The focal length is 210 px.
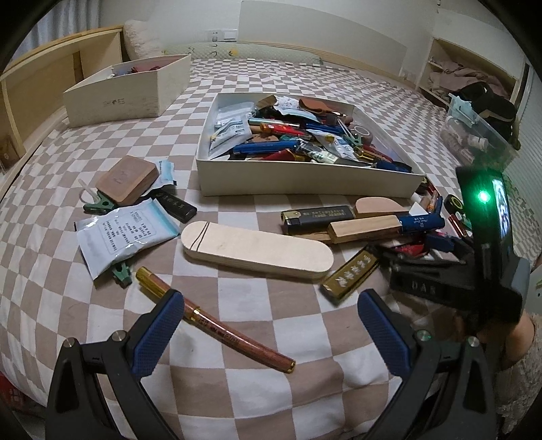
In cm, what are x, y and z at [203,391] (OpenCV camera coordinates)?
(-4.3, 10.4, 10.1)

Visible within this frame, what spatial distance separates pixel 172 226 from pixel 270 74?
735 mm

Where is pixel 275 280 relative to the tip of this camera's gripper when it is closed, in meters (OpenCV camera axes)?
(0.006, 0.006, 0.040)

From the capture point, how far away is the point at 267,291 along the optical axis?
0.535 ft

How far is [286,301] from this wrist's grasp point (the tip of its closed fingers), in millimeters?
38

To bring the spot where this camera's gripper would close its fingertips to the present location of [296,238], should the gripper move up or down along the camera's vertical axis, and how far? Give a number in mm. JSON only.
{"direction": "up", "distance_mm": 29}

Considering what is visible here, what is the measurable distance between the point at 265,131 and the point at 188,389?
292mm

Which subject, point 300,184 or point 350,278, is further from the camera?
point 300,184

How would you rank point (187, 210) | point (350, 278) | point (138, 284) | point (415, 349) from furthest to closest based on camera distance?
point (187, 210) > point (350, 278) > point (138, 284) > point (415, 349)

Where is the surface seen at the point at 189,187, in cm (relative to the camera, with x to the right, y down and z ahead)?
(-9.5, -5.3, 23.2)

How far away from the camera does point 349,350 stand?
13.2 cm

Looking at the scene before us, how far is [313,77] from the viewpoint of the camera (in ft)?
2.295

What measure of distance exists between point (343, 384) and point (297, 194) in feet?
0.668

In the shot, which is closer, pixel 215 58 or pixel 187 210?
pixel 187 210

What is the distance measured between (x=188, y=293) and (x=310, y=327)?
0.099 meters

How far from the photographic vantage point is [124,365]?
1.89 inches

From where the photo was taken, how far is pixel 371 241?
0.689ft

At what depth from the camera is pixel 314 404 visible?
10.7 centimetres

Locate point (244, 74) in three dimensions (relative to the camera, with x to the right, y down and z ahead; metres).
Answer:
(-0.090, -0.578, 0.598)

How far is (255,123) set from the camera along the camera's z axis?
291 mm

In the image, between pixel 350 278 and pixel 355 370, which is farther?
pixel 350 278

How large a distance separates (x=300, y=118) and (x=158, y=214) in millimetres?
259

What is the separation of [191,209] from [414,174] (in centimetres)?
28.7

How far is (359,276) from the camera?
16.9 centimetres

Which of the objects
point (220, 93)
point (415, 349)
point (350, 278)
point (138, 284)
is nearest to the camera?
point (415, 349)

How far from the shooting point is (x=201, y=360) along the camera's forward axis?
11.6 cm

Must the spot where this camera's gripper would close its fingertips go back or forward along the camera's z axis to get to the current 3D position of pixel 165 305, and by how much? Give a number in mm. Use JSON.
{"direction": "back", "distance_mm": 41}
